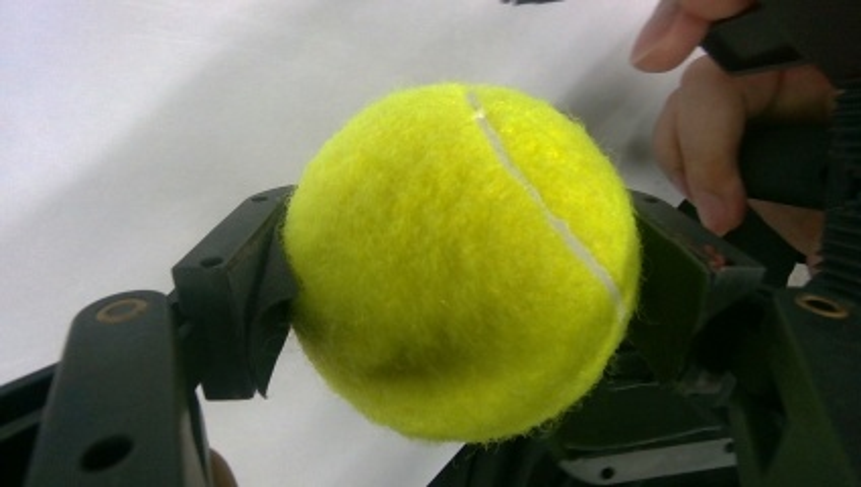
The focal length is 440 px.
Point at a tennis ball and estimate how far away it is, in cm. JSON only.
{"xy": [461, 244], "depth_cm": 5.6}
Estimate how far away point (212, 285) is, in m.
0.06
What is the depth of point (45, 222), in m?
0.13
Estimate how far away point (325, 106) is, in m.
0.15
